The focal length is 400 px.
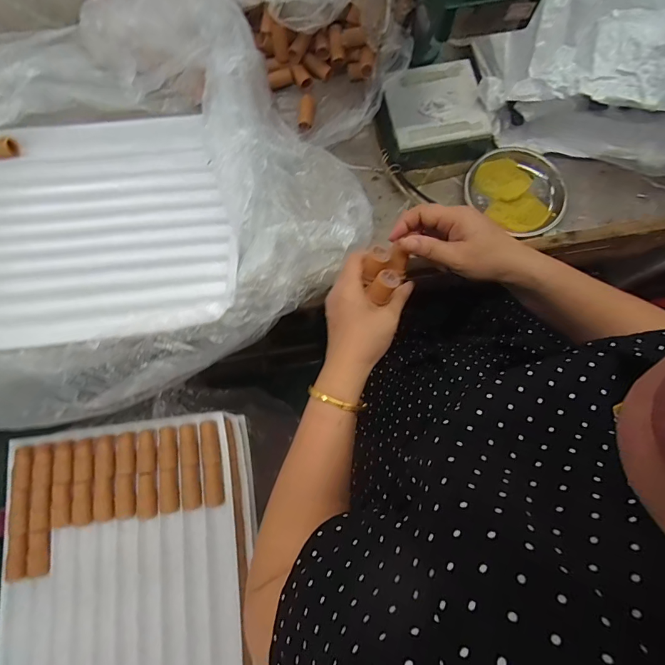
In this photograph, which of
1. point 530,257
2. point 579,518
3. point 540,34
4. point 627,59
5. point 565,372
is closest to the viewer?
point 579,518

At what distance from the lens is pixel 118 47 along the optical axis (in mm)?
496

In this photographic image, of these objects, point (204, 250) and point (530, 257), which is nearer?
point (530, 257)

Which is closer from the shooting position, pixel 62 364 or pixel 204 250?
pixel 62 364

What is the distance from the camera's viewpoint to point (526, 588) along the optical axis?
0.14 m

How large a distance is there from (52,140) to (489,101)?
1.956 feet

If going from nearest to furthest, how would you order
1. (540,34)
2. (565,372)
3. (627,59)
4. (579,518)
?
(579,518), (565,372), (627,59), (540,34)

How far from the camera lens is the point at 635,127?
0.54 meters

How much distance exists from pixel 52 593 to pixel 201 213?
1.770 ft

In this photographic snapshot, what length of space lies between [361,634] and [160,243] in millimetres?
482

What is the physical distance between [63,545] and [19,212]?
1.484 ft

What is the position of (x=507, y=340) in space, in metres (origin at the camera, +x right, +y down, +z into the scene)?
(0.175, 0.008, 0.404)

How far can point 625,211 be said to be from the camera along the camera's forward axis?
20.75 inches

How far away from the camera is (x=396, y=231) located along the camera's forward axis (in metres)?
0.40

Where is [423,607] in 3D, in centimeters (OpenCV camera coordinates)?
(3.3, 10.1, 14.8)

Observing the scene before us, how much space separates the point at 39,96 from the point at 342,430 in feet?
1.86

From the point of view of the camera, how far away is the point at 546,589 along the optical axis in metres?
0.14

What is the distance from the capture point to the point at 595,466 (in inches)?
7.82

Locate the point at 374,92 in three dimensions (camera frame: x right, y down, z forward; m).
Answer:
(0.059, -0.333, 0.558)

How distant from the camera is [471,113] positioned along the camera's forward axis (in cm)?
52.2

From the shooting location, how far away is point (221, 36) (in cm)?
45.8

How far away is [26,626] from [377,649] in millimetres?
626
